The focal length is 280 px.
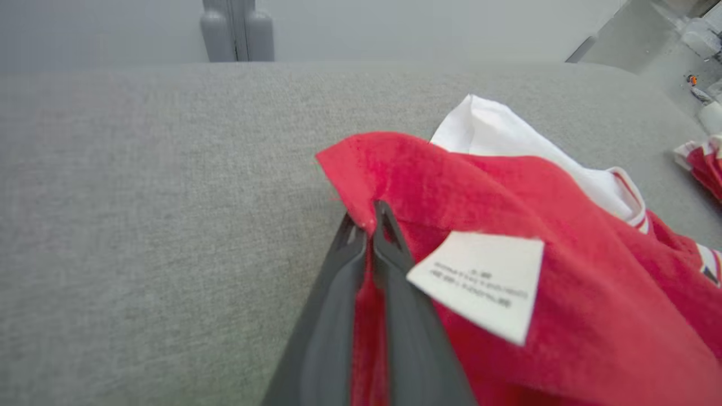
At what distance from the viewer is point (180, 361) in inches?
3.79

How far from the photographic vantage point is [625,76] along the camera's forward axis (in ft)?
1.312

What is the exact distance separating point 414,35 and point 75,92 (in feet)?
1.893

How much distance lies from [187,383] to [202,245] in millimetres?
52

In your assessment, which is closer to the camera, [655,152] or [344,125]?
[344,125]

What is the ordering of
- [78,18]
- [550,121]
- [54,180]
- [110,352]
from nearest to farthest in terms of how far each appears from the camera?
1. [110,352]
2. [54,180]
3. [550,121]
4. [78,18]

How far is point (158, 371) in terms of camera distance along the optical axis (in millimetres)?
93

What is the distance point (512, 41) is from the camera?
2.274 feet

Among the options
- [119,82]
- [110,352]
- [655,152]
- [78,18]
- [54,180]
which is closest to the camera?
[110,352]

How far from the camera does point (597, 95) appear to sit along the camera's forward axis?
12.36 inches

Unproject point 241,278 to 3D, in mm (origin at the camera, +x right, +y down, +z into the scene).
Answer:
(-50, 35, 115)

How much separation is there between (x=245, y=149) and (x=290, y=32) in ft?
1.381

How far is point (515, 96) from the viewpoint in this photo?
0.260 meters

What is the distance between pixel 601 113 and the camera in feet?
0.940

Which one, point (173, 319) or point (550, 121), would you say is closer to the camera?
point (173, 319)

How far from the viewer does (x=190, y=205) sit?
0.415 feet

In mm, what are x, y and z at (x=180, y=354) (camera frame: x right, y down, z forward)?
(-66, 58, 97)

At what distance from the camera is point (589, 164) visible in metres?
0.224

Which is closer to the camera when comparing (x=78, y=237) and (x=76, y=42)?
(x=78, y=237)

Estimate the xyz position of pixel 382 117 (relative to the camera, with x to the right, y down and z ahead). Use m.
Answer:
(0.015, -0.054, 0.193)

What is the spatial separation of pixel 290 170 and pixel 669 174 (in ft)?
1.180

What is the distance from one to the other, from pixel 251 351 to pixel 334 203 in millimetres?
74

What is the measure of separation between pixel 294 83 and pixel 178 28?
35.4cm
